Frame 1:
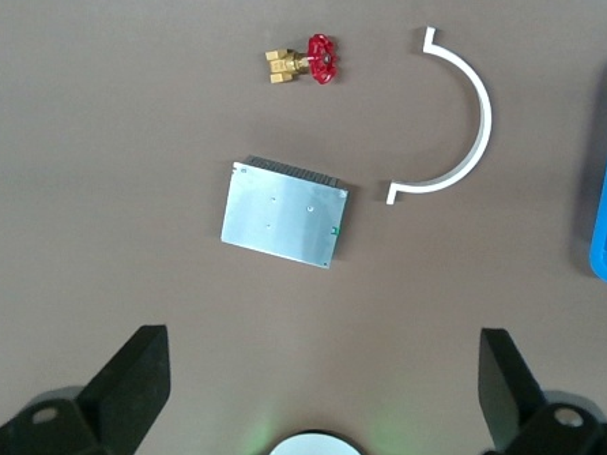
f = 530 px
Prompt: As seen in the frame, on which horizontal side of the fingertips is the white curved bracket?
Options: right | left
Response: right

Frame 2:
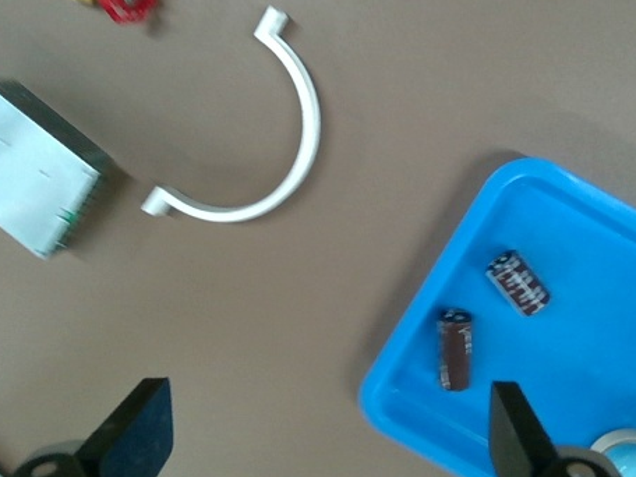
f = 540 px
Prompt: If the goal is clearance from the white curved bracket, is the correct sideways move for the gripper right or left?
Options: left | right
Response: right

